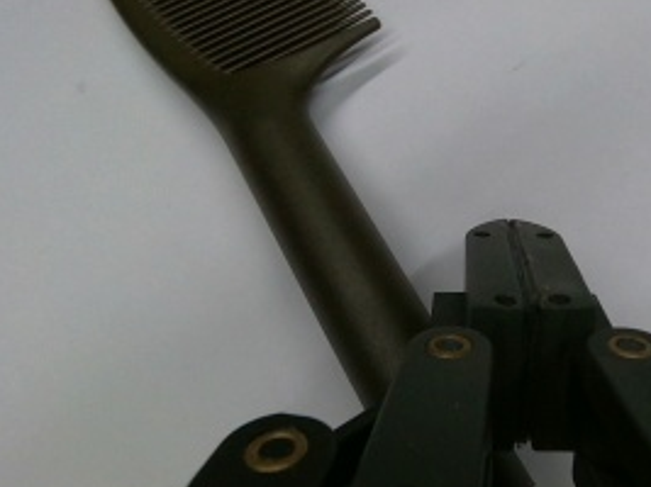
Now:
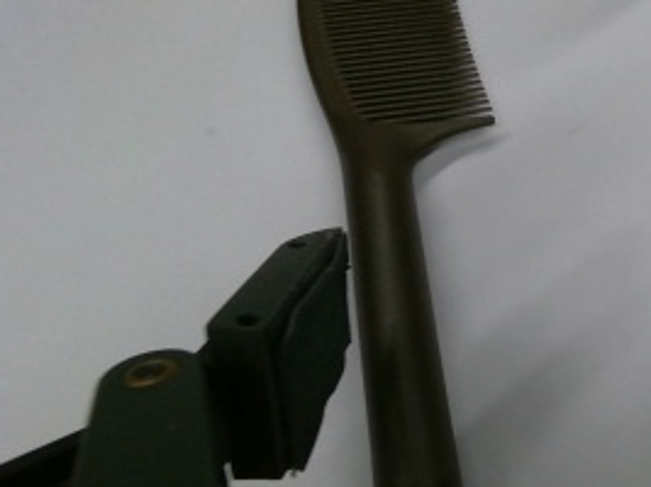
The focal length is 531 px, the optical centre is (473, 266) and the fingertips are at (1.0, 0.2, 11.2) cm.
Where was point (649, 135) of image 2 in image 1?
[607, 67]
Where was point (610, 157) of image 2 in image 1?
[560, 94]
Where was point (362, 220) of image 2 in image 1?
[267, 178]
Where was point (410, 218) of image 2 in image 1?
[322, 159]
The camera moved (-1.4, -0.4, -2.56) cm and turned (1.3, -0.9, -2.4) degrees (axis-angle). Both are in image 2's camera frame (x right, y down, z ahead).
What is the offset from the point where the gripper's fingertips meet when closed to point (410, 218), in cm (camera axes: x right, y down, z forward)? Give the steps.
In image 1: (322, 159)
Lens distortion: small
Without the rotation = (322, 159) rotated by (-1.3, 0.9, 2.4) degrees = (336, 166)
Disparity in x = 336 - 410 = -74 px
Pixels from centre = 336 - 473 = -137 px
Depth = (focal length * move right - pixels from centre * move ahead) / disparity = (531 * (-1.4) - (-137) * (-2.56)) / (-74) = (-743.4 - 350.72) / (-74) = -1094.12 / (-74) = 14.8 cm
Right of the camera = (x - centre x) * depth / focal length = (410 - 473) * 14.8 / 531 = -1.8 cm
Down from the camera = (y - centre y) * depth / focal length = (218 - 266) * 14.8 / 531 = -1.3 cm
Offset = (right, down, depth) - fingertips = (-1.8, -1.3, 14.8) - (1.0, 0.2, 11.2) = (-2.8, -1.5, 3.6) cm
Is that point where the fingertips would close? no
